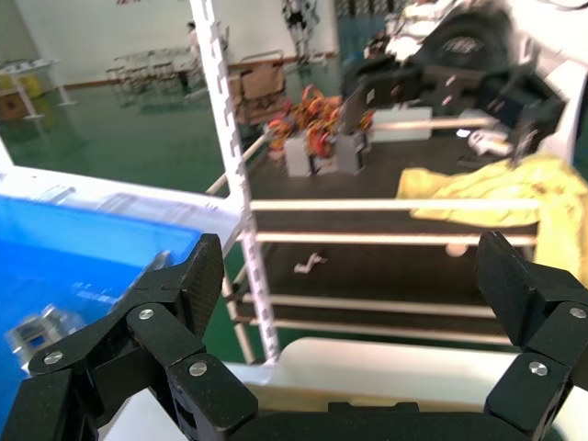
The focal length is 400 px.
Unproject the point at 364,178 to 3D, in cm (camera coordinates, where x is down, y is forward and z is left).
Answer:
(-14.5, 137.4, -24.5)

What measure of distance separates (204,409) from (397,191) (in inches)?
49.01

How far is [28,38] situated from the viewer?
5.501 meters

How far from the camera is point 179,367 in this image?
0.087 metres

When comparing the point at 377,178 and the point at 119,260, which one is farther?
the point at 377,178

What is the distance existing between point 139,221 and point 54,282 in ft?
0.443

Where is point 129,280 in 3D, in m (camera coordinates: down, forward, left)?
(0.078, 0.534, 0.213)

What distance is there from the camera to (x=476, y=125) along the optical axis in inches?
63.04

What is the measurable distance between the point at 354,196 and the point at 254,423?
1220 mm

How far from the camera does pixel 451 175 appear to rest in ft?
4.250

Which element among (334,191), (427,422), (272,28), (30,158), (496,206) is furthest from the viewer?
(272,28)

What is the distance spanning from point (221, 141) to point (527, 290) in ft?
1.798

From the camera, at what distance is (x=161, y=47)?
5333mm

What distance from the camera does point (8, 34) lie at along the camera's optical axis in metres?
5.245

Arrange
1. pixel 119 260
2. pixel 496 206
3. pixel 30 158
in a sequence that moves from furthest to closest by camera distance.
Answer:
pixel 30 158, pixel 496 206, pixel 119 260

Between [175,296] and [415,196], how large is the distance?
1144 mm

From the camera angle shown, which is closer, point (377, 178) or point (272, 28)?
point (377, 178)

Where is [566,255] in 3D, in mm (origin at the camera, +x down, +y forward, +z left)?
(94, 999, -722)

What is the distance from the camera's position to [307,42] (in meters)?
5.059

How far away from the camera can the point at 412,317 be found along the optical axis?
4.437 ft

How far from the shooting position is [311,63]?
5.210m

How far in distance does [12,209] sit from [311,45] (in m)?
5.062

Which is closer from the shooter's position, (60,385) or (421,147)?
(60,385)
